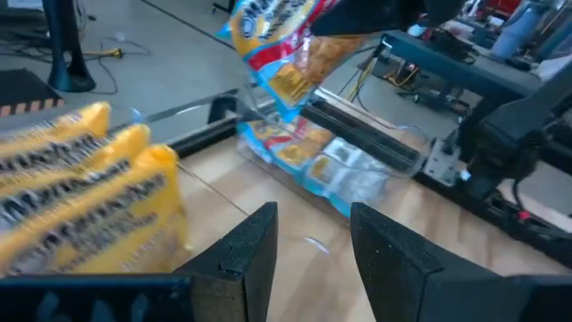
<question>To tow the yellow packet located at column 112, row 231 over to the Maruchan beef noodle packet located at column 290, row 58, which way should the robot drag it, left or right? Answer in JSON.</question>
<answer>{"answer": "right"}</answer>
<question>If you had to nudge the yellow packet located at column 112, row 231 out of the gripper's reach, which direction, right or left, in the camera frame would you nudge it? Answer in JSON.</question>
<answer>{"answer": "left"}</answer>
